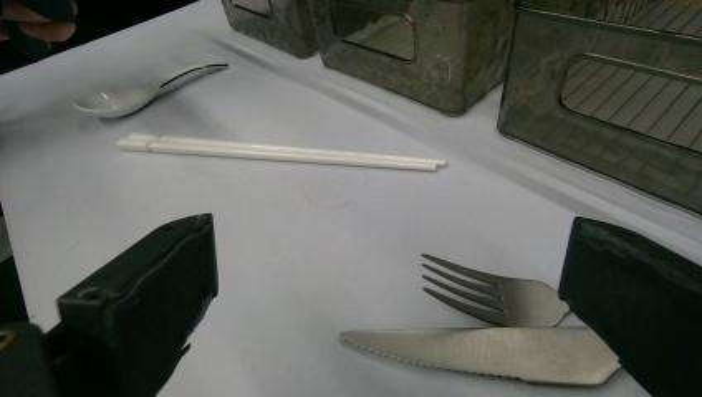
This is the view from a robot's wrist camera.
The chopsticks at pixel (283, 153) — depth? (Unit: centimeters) 25 centimeters
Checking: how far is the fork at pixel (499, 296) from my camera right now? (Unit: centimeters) 16 centimeters
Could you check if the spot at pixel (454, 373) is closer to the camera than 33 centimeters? Yes
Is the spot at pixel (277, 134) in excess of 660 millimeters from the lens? No
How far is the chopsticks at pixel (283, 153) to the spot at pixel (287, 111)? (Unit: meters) 0.05 meters
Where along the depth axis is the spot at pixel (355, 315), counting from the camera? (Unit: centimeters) 16 centimeters
